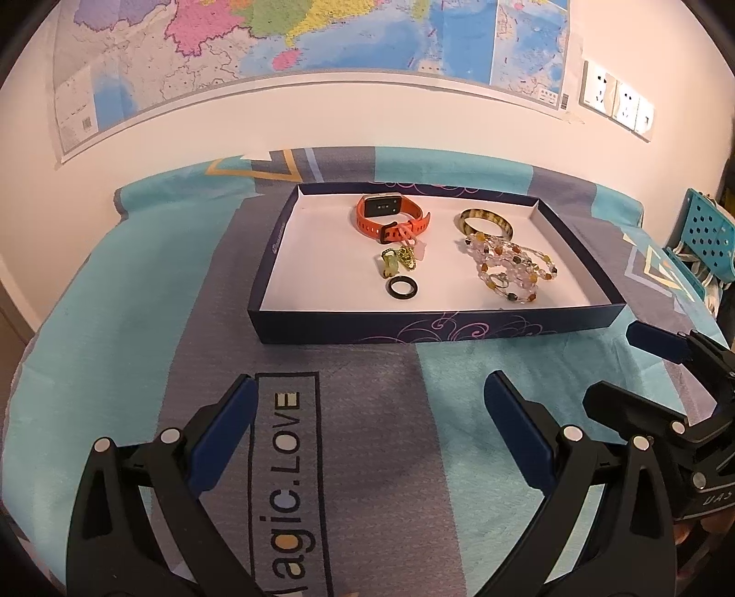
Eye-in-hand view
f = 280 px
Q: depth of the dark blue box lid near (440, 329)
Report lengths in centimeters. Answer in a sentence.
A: The range from the camera to the dark blue box lid near (440, 329) is 17.1 centimeters.
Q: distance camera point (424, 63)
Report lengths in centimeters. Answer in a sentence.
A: Seen from the camera, point (424, 63) lies at a depth of 27.1 centimeters.
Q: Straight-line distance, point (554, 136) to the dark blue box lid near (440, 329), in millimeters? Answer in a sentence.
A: The distance from point (554, 136) to the dark blue box lid near (440, 329) is 416 millimeters.
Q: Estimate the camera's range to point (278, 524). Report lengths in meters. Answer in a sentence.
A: The z-distance from the camera to point (278, 524) is 0.097 meters.
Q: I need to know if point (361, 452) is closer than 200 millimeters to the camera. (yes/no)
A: Yes
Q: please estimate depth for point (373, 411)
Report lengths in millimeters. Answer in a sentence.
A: The camera sees point (373, 411) at a depth of 147 millimeters.
